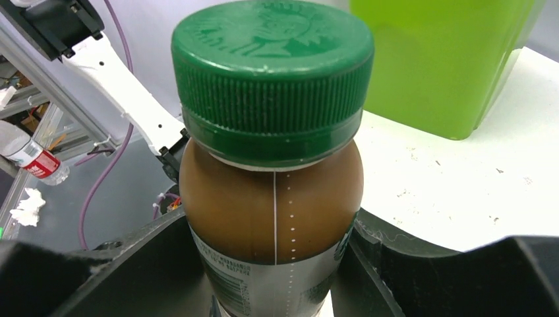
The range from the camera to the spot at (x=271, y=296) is 8.2 cm.
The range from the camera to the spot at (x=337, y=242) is 7.6 cm.
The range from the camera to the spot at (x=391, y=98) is 55.7 cm.
